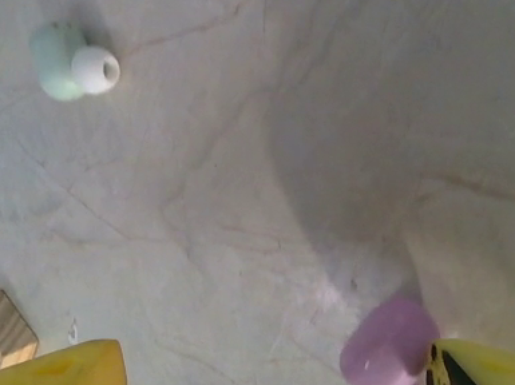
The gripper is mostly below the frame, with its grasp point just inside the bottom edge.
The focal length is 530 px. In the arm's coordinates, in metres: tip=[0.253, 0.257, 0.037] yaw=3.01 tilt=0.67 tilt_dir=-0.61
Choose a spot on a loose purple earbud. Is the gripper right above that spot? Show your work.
Loose purple earbud: pixel (389, 348)
Going straight down, the gripper lands at: (343, 313)
Error right in the image ≈ 0.014 m
Error up in the image ≈ 0.000 m
Image right, in the arm's axes = (cos(yaw), sin(yaw)) = (cos(3.01), sin(3.01)) = (-0.991, 0.131)
Image up, in the arm's axes = (-sin(yaw), cos(yaw)) = (-0.131, -0.991)
Move = error right × image right + error up × image up = 0.014 × (-0.991, 0.131) + 0.000 × (-0.131, -0.991) = (-0.014, 0.002) m
New position = tip + move = (0.253, 0.257) + (-0.014, 0.002) = (0.239, 0.259) m
Distance to move = √((-0.014)² + 0.002²) = 0.014 m
Lined up (within 0.02 m)? 0.014 < 0.02, so yes
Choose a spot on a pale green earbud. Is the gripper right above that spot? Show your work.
Pale green earbud: pixel (74, 64)
Going straight down, the gripper lands at: (343, 313)
Error right in the image ≈ -0.073 m
Error up in the image ≈ 0.054 m
Image right, in the arm's axes = (cos(yaw), sin(yaw)) = (cos(3.01), sin(3.01)) = (-0.991, 0.131)
Image up, in the arm's axes = (-sin(yaw), cos(yaw)) = (-0.131, -0.991)
Move = error right × image right + error up × image up = -0.073 × (-0.991, 0.131) + 0.054 × (-0.131, -0.991) = (0.065, -0.063) m
New position = tip + move = (0.253, 0.257) + (0.065, -0.063) = (0.318, 0.194) m
Distance to move = √(0.065² + (-0.063)²) = 0.091 m
Lined up (within 0.02 m)? 0.091 ≥ 0.02, so no
